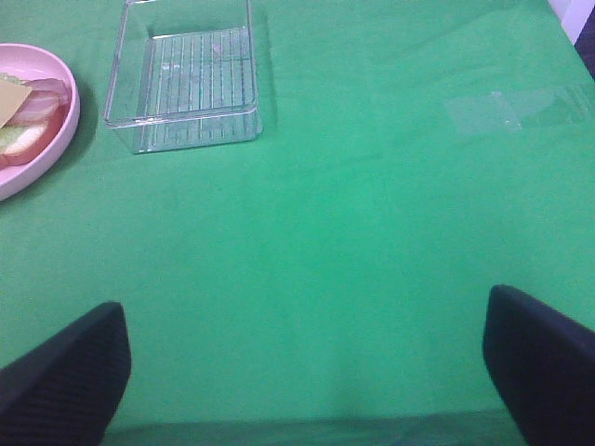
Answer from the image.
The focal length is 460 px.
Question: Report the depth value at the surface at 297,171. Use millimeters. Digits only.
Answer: 403

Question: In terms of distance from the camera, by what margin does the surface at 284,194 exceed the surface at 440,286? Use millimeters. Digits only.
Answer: 54

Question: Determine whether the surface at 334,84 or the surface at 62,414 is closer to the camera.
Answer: surface at 62,414

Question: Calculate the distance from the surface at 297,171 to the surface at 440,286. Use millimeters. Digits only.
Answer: 151

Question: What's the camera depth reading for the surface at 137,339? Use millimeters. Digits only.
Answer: 331

